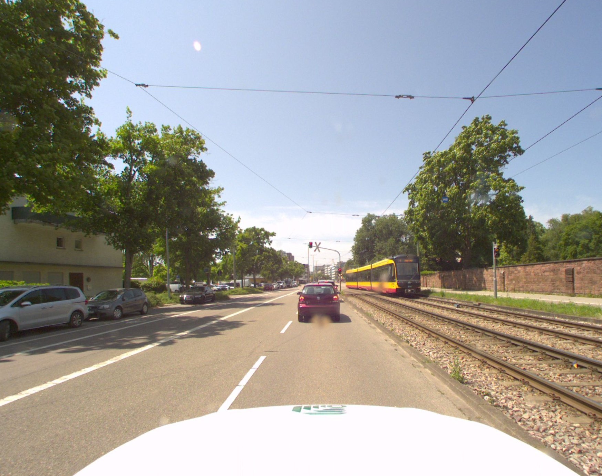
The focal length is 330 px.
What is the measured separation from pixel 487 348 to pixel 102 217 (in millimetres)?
21841

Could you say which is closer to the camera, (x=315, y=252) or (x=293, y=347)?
(x=293, y=347)

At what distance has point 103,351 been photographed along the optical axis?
7.59m

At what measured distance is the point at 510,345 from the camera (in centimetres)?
735

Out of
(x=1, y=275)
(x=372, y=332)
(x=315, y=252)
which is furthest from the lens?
(x=315, y=252)

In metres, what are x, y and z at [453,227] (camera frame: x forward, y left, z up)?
(30.18, -13.89, 0.90)

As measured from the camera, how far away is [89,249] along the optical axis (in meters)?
29.5

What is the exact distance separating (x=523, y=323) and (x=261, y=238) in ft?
179

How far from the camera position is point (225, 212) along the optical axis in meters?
37.0

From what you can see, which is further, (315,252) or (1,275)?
(315,252)

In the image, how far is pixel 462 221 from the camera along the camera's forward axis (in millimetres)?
33833

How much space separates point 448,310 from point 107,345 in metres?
14.1

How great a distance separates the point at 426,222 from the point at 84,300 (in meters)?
33.3

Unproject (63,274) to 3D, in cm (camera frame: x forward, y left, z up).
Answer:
(2672, 1841, -290)

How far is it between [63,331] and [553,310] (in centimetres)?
1841

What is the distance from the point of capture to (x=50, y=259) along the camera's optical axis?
25.8 metres

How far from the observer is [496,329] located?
9324 millimetres

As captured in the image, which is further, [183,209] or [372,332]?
[183,209]

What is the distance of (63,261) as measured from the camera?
26839mm

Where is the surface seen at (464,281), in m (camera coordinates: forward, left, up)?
(33.01, -16.59, -4.41)

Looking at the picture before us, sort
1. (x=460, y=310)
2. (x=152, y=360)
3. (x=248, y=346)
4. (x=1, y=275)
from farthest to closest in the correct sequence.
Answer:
1. (x=1, y=275)
2. (x=460, y=310)
3. (x=248, y=346)
4. (x=152, y=360)

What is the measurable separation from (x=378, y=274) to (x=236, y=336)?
2692 centimetres

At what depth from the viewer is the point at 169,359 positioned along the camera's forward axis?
6.63 meters
